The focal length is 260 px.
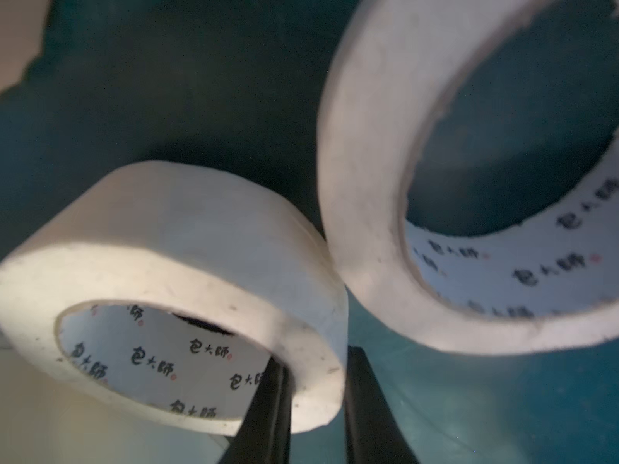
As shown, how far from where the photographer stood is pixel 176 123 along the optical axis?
3.51 inches

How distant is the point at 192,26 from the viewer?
0.243 ft

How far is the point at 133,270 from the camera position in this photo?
63 millimetres

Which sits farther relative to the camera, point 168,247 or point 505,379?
point 505,379

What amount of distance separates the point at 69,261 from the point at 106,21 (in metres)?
0.065

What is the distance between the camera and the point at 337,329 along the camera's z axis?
0.263 feet

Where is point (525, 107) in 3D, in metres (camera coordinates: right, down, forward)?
(0.069, -0.037, 0.084)

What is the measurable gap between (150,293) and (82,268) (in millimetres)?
17

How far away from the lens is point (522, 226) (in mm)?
104

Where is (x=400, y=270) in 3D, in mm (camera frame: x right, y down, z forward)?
(25, 10, 73)

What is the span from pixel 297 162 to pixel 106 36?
68mm

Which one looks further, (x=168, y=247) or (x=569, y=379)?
(x=569, y=379)

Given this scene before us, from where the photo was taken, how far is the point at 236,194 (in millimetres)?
77

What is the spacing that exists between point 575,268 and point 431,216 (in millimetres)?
45

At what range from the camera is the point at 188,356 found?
0.126 metres

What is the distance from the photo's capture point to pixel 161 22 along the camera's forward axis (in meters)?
0.074

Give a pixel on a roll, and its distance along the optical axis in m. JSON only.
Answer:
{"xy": [176, 249], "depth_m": 0.061}
